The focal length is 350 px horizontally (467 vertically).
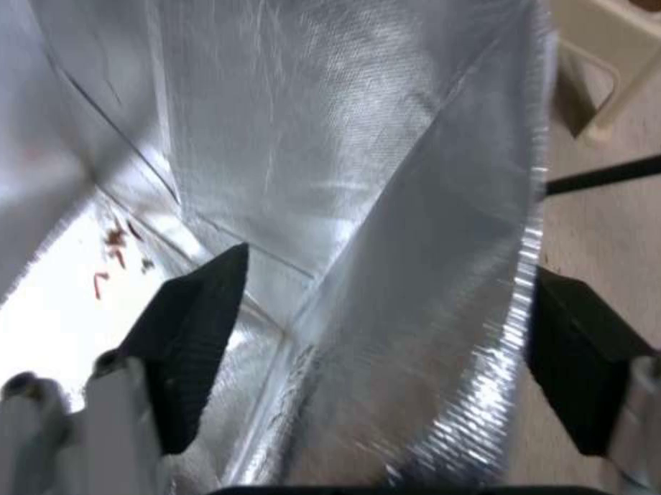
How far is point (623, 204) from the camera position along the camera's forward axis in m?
0.495

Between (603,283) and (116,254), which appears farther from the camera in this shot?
(603,283)

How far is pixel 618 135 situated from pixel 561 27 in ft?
0.689

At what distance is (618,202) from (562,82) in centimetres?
17.1

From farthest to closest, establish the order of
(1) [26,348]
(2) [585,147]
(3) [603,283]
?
(2) [585,147], (3) [603,283], (1) [26,348]

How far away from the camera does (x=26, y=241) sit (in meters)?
0.258

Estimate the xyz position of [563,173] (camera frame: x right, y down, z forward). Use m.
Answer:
(0.327, -0.077, 0.477)

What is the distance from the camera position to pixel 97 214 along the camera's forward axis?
0.286 m

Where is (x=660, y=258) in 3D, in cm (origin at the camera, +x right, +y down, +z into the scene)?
(46.6, 1.2, 47.5)

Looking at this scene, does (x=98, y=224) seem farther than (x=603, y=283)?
No

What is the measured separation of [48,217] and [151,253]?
7.4 centimetres

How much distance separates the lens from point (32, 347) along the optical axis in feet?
0.790

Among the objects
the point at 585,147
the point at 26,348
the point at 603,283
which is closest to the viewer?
the point at 26,348

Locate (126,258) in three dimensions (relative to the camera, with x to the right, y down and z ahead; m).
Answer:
(-0.164, 0.007, 0.283)

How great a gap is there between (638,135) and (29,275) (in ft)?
2.693

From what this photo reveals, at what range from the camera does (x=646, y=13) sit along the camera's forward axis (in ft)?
1.371

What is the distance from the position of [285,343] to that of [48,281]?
0.586ft

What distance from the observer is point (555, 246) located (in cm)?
41.9

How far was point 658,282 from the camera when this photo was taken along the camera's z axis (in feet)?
1.496

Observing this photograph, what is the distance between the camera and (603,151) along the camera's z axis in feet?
1.727

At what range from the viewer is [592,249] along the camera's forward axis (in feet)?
1.440

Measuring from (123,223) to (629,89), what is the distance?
2.134 feet

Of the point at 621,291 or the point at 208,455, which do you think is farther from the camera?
the point at 621,291
